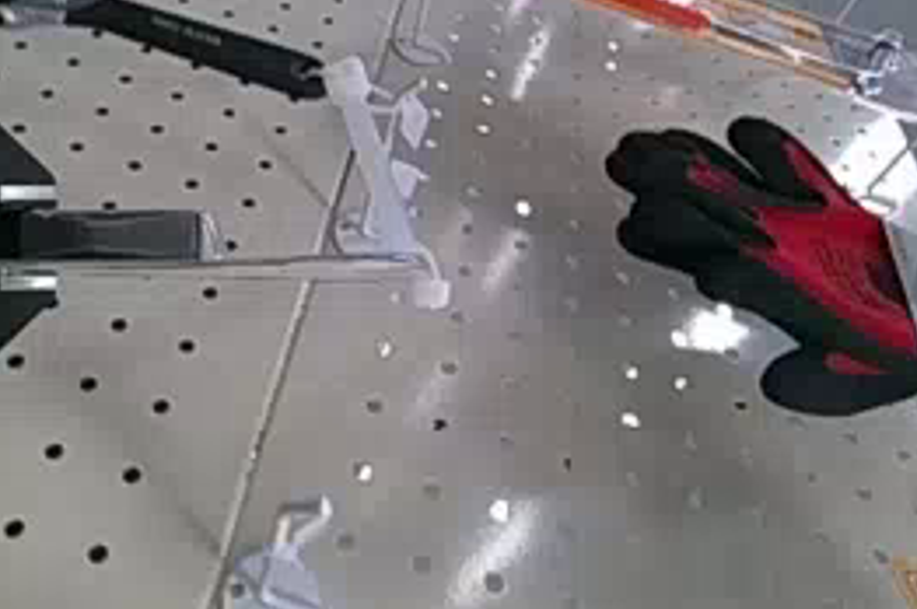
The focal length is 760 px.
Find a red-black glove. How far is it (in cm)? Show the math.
Position in the image: (754, 225)
Endpoints: (658, 135), (909, 398)
Span in the image = sqrt((909 - 658)**2 + (398 - 135)**2) = 364 px
Physical span ~ 14.8 cm
Depth = focal length * physical span / span in the image = 760 * 14.8 / 364 = 30.9 cm
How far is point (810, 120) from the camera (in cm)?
55.9
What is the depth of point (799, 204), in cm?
33.1
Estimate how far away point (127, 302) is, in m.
0.316
